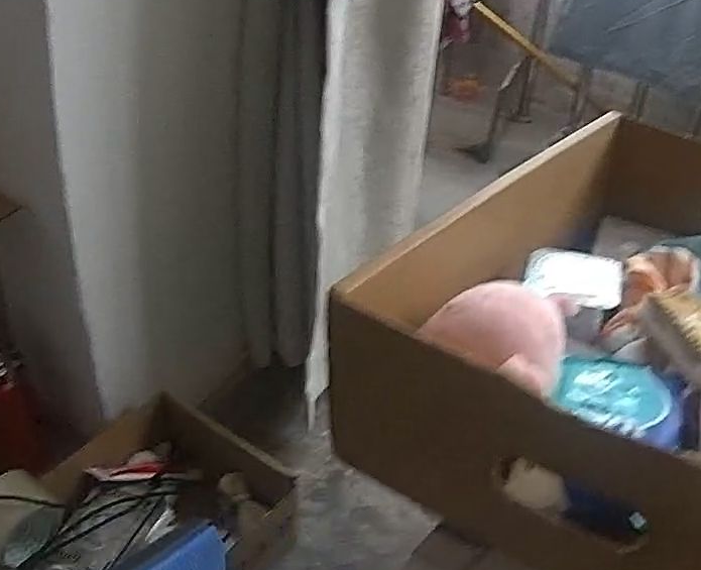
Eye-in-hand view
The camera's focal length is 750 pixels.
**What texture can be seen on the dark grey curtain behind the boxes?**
The dark grey curtain has vertical folds running down it.

**Can you tell how far the brown cardboard box @ <460, 440> is from the camera? A rough figure will do.**
0.35 m

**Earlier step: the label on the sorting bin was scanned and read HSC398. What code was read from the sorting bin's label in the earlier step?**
HSC398

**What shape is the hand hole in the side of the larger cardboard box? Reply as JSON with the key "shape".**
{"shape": "oval"}

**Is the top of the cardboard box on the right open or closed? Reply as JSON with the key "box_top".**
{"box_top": "open"}

**how much deeper in the frame is the surface at <209, 236> than the pink plush @ <500, 324>
A rough figure will do.**
0.50 m

**Find the depth of the surface at <534, 177>. A rough figure will do.**
0.51 m

